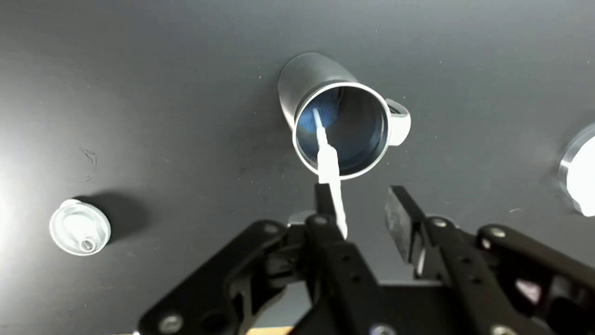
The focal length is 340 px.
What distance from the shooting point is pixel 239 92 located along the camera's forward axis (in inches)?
19.58

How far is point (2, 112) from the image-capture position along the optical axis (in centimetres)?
47.9

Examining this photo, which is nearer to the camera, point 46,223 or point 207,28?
point 207,28

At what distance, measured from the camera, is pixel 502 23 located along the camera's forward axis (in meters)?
0.49

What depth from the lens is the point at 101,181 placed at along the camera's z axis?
531mm

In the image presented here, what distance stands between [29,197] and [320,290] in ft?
1.98

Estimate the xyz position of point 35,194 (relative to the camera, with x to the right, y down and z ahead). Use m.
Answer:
(-0.410, 0.039, 0.530)

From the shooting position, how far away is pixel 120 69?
1.546 feet

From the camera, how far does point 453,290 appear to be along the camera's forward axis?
8.7 centimetres

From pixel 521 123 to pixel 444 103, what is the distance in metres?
0.14

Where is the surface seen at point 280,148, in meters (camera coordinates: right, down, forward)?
(-0.030, -0.032, 0.536)

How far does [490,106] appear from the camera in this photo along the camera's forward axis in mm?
542

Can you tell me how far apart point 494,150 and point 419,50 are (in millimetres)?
223

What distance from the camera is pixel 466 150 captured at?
1.865ft

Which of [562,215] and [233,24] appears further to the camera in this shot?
[562,215]

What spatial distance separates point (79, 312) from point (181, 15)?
0.56 metres

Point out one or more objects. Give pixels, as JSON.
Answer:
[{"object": "handle", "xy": [329, 163]}]

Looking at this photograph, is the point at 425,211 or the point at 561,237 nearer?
the point at 425,211
